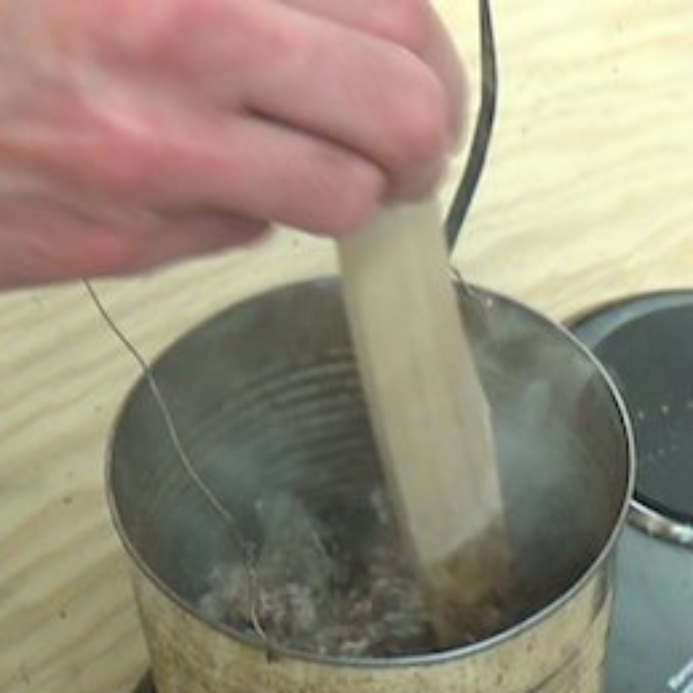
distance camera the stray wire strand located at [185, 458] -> 73.3 centimeters
